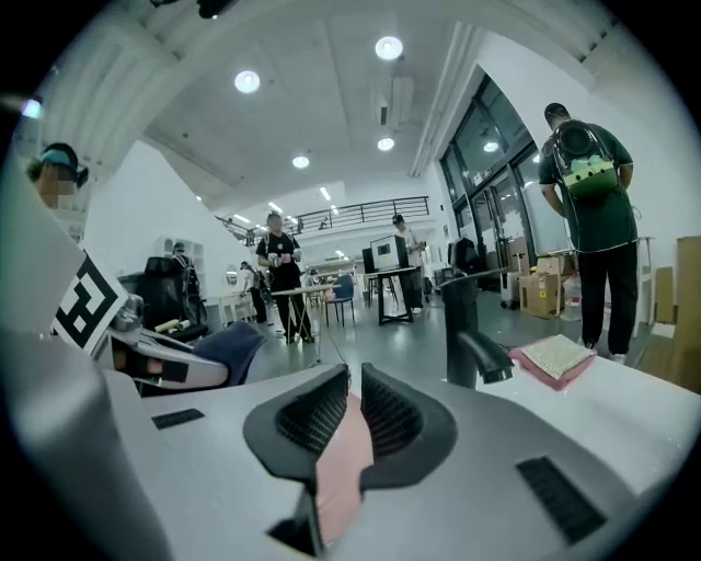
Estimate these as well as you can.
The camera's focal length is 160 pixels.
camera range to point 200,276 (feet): 8
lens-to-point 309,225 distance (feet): 18
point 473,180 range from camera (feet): 10
